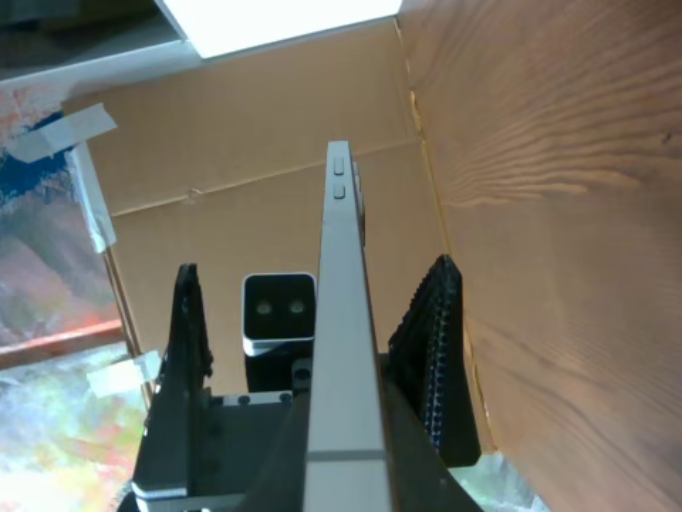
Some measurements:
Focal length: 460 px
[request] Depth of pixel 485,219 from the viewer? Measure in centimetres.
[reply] Around 63.3cm.
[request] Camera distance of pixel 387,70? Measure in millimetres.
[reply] Its depth is about 799mm.
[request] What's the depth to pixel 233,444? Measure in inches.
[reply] The depth is 7.6in.
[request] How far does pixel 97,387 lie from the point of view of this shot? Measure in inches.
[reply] It's about 32.4in away.
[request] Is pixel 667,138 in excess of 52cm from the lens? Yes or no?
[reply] no
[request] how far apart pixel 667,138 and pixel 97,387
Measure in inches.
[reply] About 35.1in.
